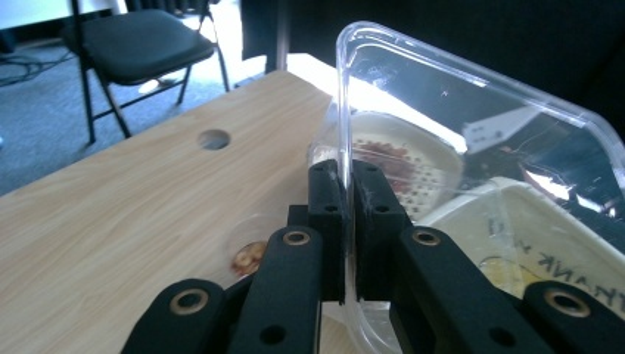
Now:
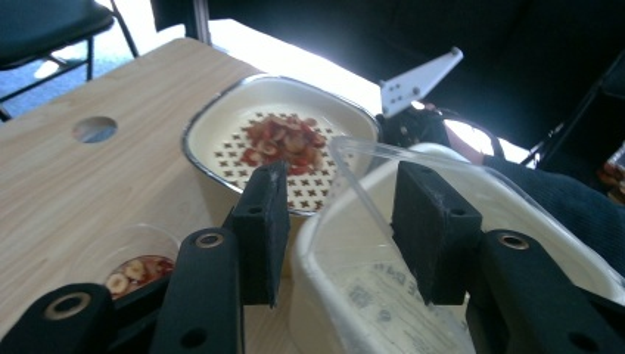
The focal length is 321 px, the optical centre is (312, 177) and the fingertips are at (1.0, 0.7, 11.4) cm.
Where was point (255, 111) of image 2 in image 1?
[358, 137]
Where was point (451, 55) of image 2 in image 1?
[530, 108]
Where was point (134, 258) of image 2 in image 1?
[257, 241]
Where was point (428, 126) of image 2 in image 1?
[507, 165]
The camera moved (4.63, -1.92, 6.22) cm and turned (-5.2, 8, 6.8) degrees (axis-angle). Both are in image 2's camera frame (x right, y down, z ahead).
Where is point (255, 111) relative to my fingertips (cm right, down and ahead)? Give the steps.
Same point in image 1: (358, 137)
Lens distortion: small
Without the rotation = (358, 137) rotated by (5.2, -8, -6.8) degrees = (306, 105)
Shift in x = 306 - 255 = 51 px
Pixels from centre = 306 - 312 = -6 px
Depth = (focal length · move right - pixels from centre · move ahead) / shift = (321 · 4.63 - (-6) · 6.22) / 51 = (1486.23 - (-37.32)) / 51 = 1523.55 / 51 = 29.9 cm
Right of the camera = (x - centre x) · depth / focal length = (255 - 312) · 29.9 / 321 = -5.3 cm
Down from the camera = (y - centre y) · depth / focal length = (111 - 177) · 29.9 / 321 = -6.1 cm
From the fingertips = (right, down, depth) - fingertips = (-5.3, -6.1, 29.9) - (1.0, 0.7, 11.4) = (-6.3, -6.8, 18.5) cm
Between the fingers? no
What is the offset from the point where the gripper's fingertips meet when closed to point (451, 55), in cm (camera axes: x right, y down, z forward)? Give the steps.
Same point in image 1: (530, 108)
Lens distortion: small, but the point shifts too little to triangulate reliably
Depth by eye ≈ 29.7 cm
Right of the camera ≈ 13.0 cm
Down from the camera ≈ -11.4 cm
From the fingertips = (right, down, depth) - fingertips = (13.0, -11.4, 29.7) - (1.0, 0.7, 11.4) = (12.0, -12.1, 18.3) cm
Between the fingers? no
